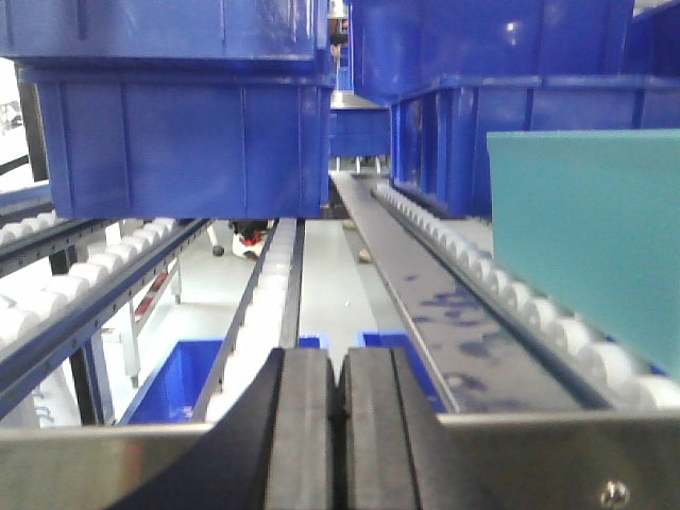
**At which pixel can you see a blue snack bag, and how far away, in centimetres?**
I don't see the blue snack bag anywhere in the frame.

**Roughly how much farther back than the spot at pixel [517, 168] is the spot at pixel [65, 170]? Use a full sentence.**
Measured from the camera, the spot at pixel [65, 170] sits behind the spot at pixel [517, 168] by 21.7 centimetres.

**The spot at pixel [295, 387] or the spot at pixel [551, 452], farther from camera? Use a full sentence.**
In this photo, of the spot at pixel [295, 387] and the spot at pixel [551, 452], the more distant one is the spot at pixel [551, 452].

